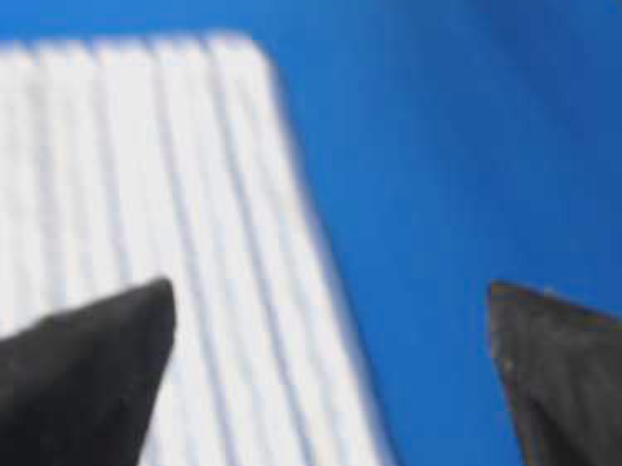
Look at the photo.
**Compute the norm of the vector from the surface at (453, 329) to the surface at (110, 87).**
207 millimetres

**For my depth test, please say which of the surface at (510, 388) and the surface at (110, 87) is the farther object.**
the surface at (110, 87)

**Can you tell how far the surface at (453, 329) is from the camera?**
423 millimetres

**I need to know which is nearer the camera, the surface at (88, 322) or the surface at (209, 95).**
the surface at (88, 322)

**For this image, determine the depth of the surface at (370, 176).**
483 millimetres

